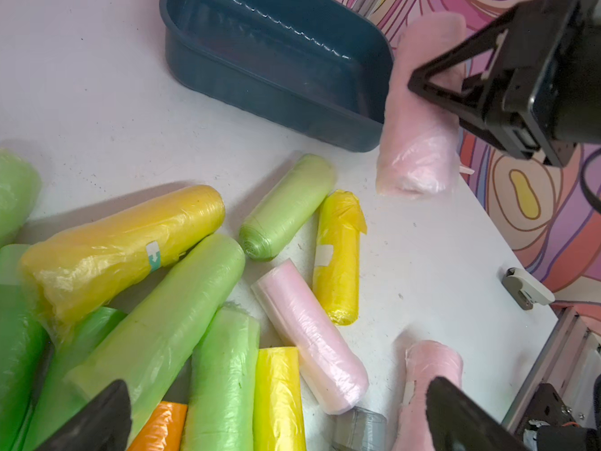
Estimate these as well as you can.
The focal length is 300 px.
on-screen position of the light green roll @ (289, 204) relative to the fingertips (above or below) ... above
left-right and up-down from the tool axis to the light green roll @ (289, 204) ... right by 16 millimetres; down by 36 millimetres
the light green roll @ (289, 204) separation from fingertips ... 235 millimetres
